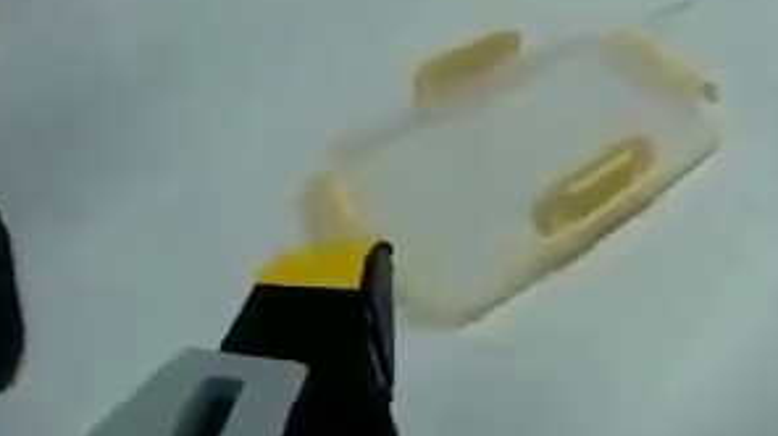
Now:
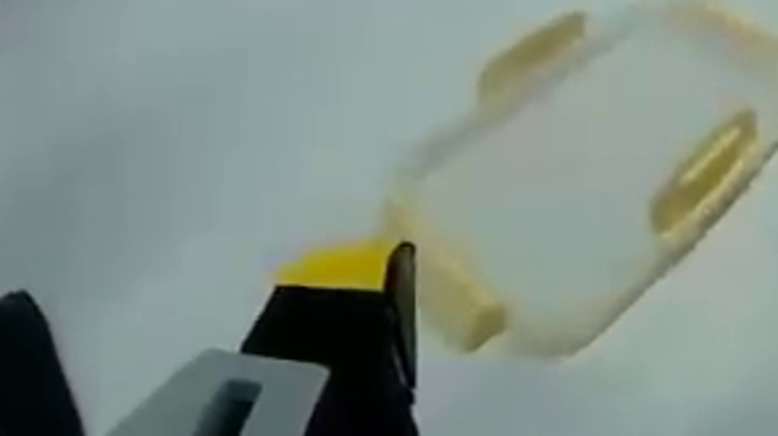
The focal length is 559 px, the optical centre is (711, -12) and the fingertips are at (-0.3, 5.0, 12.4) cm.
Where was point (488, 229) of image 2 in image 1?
[403, 213]
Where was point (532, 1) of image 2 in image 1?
[484, 18]
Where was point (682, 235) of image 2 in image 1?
[566, 241]
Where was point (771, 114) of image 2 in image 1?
[677, 146]
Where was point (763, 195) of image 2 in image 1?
[654, 218]
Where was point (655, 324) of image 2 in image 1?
[535, 316]
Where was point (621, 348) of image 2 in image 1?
[503, 331]
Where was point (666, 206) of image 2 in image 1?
[549, 212]
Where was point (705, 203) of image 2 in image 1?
[594, 217]
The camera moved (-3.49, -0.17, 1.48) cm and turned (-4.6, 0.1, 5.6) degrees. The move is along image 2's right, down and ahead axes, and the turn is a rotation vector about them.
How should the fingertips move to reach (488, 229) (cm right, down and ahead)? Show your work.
In image 1: (403, 213)
Lens distortion: too large to triangulate
Estimated depth ≈ 18.5 cm
Right of the camera ≈ -8.4 cm
Down from the camera ≈ 9.1 cm
From the fingertips = (right, down, depth) − fingertips = (-8.4, 9.1, 18.5) − (-0.3, 5.0, 12.4) = (-8.1, 4.1, 6.1) cm
If I closed now, would that point be between the fingertips? no
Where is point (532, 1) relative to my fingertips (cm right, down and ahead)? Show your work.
In image 1: (484, 18)
Lens distortion: too large to triangulate
Estimated depth ≈ 31.0 cm
Right of the camera ≈ -10.3 cm
Down from the camera ≈ 0.7 cm
From the fingertips = (right, down, depth) − fingertips = (-10.3, 0.7, 31.0) − (-0.3, 5.0, 12.4) = (-10.0, -4.3, 18.6) cm
If I closed now, would that point be between the fingertips? no
